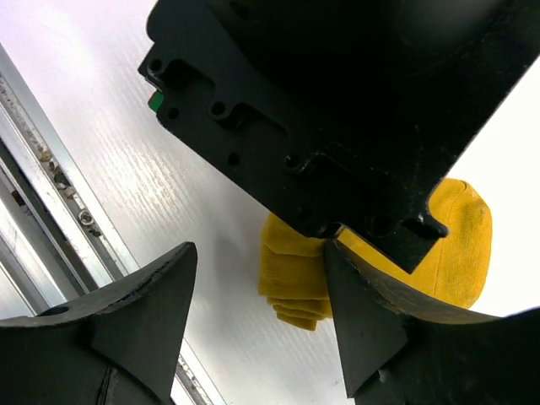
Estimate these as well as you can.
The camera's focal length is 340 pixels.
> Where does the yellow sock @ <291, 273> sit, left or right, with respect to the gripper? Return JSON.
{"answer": "right"}
